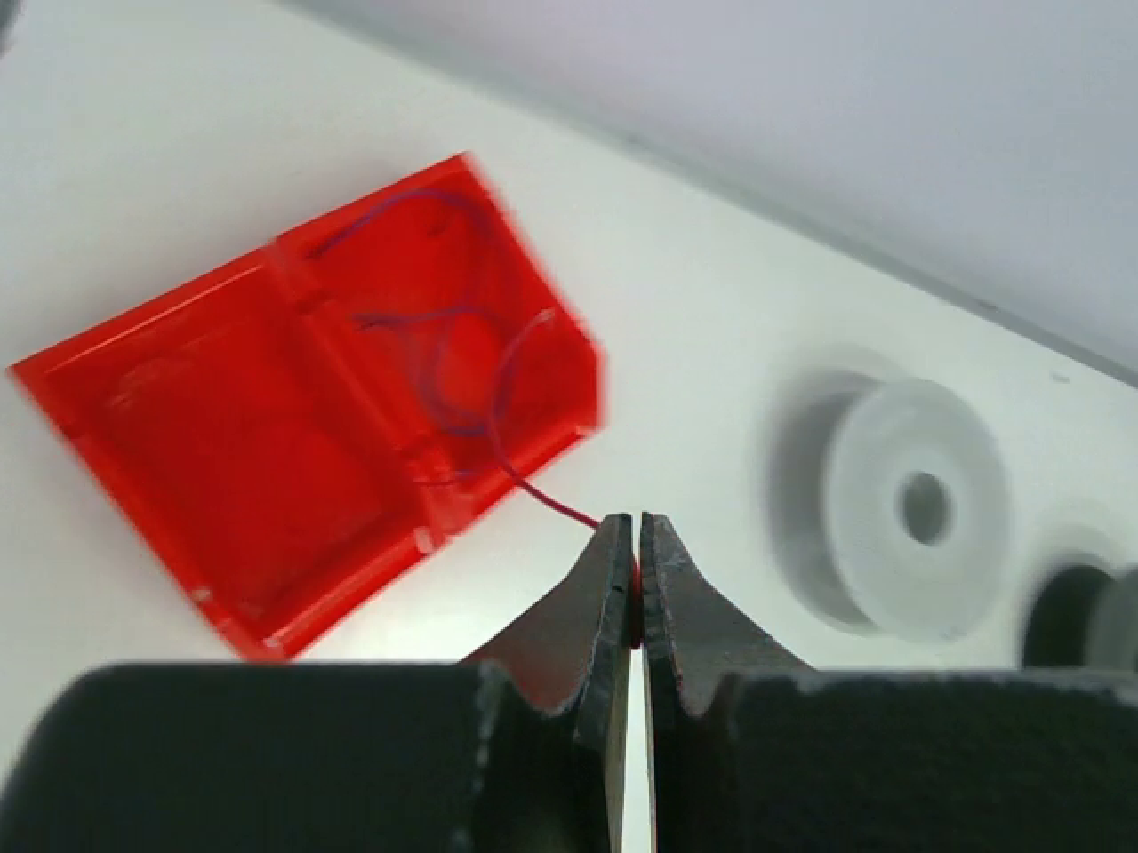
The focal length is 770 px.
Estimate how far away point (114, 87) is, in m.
0.43
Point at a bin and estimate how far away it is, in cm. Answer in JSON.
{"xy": [244, 462], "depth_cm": 42.0}
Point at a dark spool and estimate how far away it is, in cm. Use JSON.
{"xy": [1129, 640], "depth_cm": 68.3}
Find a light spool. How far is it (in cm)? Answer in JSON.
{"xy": [900, 509], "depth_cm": 58.0}
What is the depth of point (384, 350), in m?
0.47
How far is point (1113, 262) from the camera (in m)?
0.66
